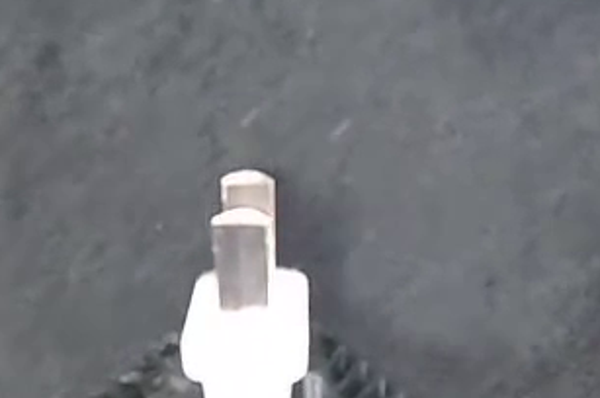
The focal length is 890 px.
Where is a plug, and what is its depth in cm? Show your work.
Location: (251, 371)
Endpoints: (183, 365), (308, 371)
Apparent span = √((308 - 183)² + (371 - 365)²) = 125 px
Physical span ≈ 1.6 cm
Depth = focal length · physical span / apparent span = 890 · 1.6 / 125 = 11.4 cm
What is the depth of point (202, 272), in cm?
11.8
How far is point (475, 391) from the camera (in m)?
0.13
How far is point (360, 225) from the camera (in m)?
0.12
